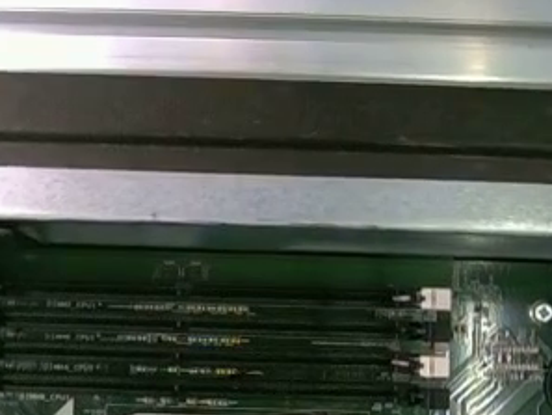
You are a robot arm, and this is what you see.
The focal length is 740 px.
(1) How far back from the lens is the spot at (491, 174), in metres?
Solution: ~0.096 m
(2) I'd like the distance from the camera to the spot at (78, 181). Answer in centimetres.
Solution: ~9.2 cm
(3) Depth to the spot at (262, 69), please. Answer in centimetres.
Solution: ~27.6 cm
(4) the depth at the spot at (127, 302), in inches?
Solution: ~9.2 in
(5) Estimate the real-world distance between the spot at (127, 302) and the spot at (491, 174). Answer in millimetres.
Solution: ~161 mm
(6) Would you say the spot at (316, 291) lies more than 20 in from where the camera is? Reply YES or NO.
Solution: NO
